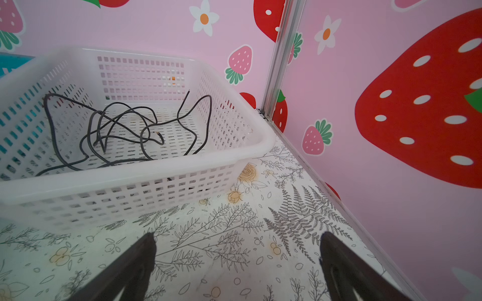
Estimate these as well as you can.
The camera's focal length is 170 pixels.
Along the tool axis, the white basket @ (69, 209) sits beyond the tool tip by 1.5 inches.
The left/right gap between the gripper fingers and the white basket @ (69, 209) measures 5.2 inches to the left.
